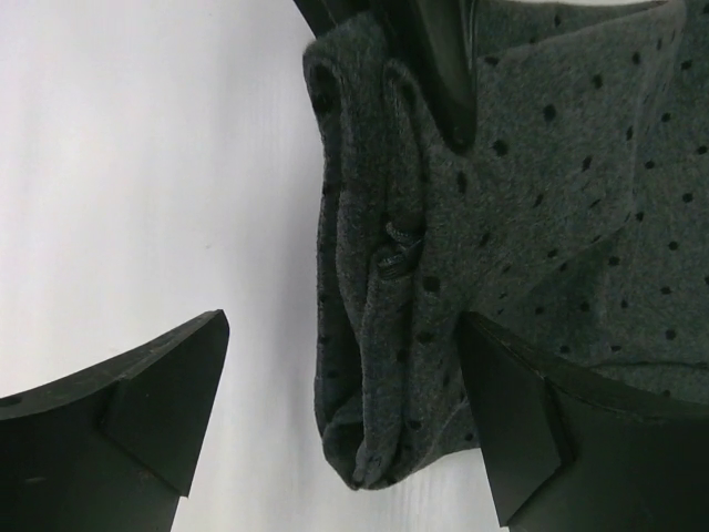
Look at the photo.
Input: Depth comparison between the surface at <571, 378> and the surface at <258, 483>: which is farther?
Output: That's the surface at <258, 483>.
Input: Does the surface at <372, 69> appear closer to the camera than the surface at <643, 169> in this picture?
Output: yes
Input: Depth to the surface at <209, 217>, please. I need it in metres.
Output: The camera is 0.257 m from the surface at <209, 217>.
